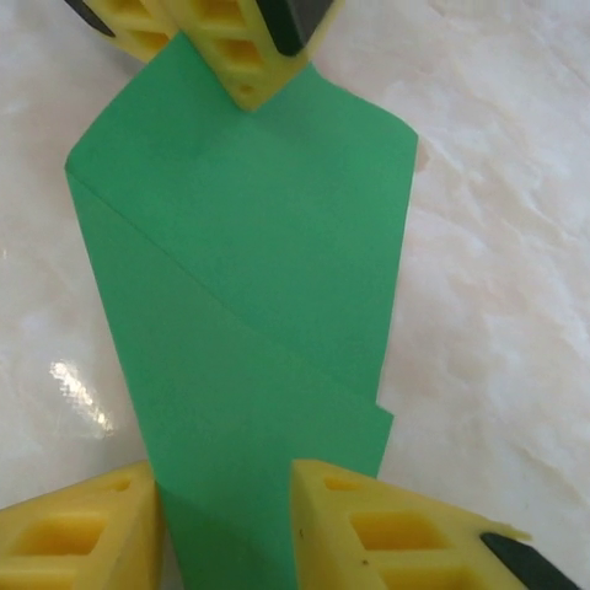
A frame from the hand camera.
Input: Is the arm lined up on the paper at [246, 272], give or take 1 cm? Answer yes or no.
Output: No
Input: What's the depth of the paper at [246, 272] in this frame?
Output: 12.5 cm
